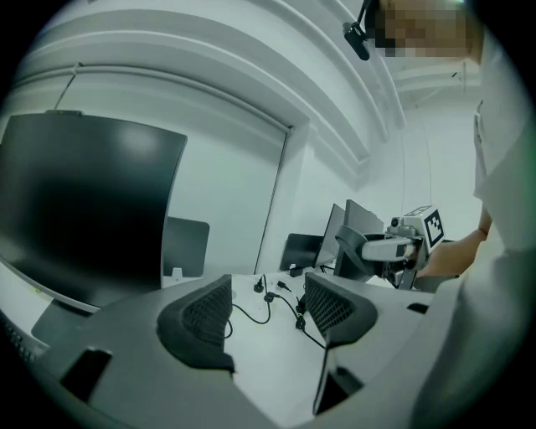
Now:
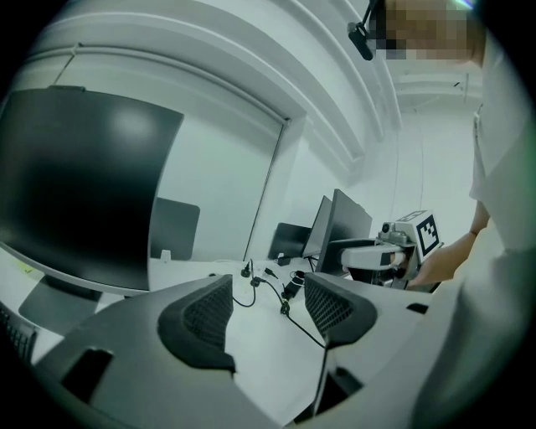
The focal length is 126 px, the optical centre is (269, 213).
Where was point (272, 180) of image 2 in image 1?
[280, 190]
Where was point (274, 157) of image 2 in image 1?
[280, 166]
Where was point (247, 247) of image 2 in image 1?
[257, 260]
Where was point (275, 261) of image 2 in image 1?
[287, 273]
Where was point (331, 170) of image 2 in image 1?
[338, 175]
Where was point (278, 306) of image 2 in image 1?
[293, 321]
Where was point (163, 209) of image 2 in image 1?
[174, 228]
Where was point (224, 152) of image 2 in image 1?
[230, 165]
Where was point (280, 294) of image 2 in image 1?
[295, 308]
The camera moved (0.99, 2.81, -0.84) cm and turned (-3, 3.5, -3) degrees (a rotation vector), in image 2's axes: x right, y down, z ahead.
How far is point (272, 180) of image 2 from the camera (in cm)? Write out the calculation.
In image 1: (280, 190)
Lens distortion: small
Without the rotation = (280, 190) rotated by (3, -3.5, 3) degrees = (274, 184)
Shift in y = 184 - 180 = 4 px, too small to triangulate
Depth ≈ 89.6 cm
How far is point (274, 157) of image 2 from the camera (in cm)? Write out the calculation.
In image 1: (280, 166)
Lens distortion: small
Without the rotation = (280, 166) rotated by (3, -3.5, 3) degrees = (275, 159)
Shift in y = 159 - 157 = 2 px, too small to triangulate
Depth ≈ 92.3 cm
